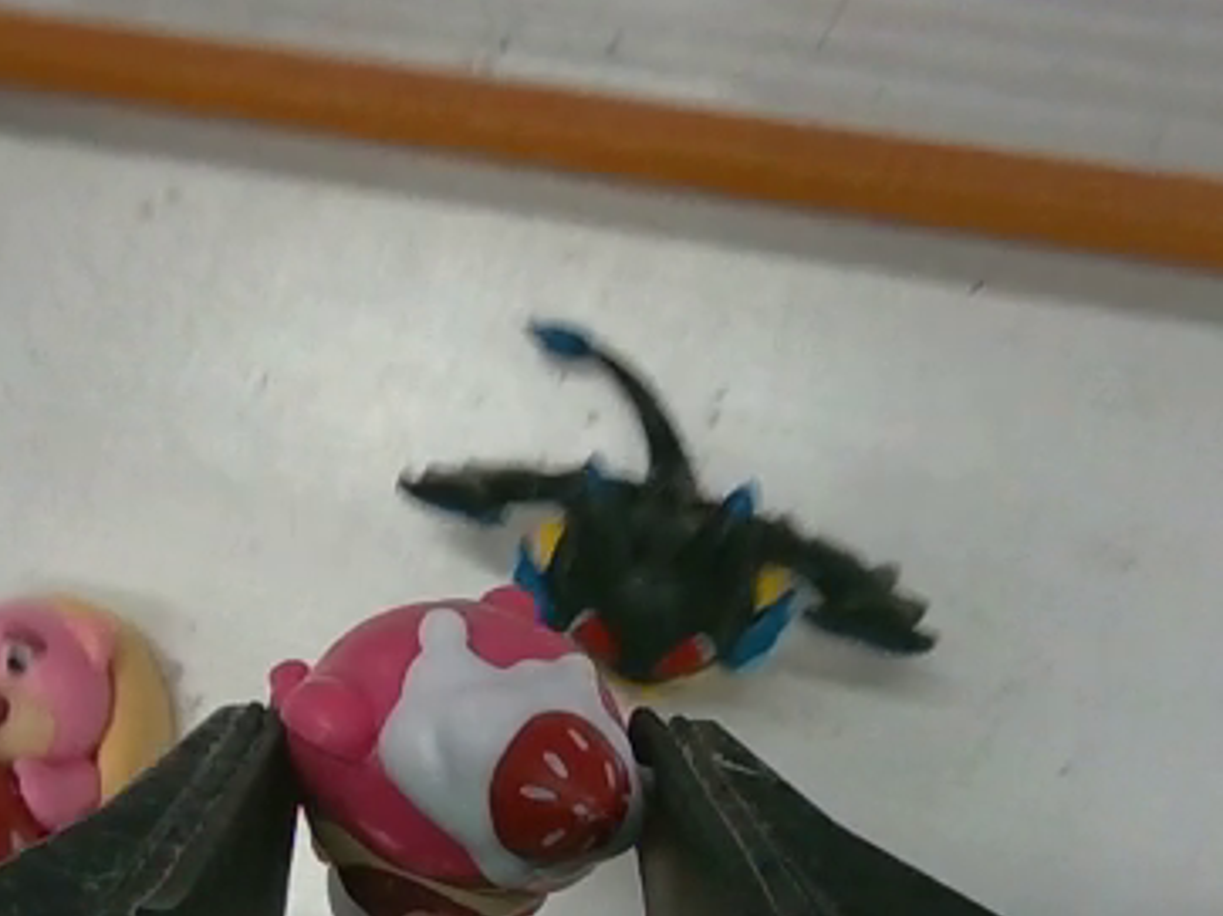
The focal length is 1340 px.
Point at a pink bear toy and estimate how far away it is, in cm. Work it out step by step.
Pixel: (461, 741)
Endpoints: (313, 824), (623, 727)
Span in the image = √((623 - 313)² + (824 - 727)²) = 325 px
Physical span ≈ 3.3 cm
Distance from the camera = focal length · physical span / span in the image = 1340 · 3.3 / 325 = 13.6 cm
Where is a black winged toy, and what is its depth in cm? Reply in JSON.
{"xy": [663, 576], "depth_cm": 20.7}
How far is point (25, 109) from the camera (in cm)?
29.8
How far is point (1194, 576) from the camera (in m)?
0.250
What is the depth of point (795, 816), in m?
0.107
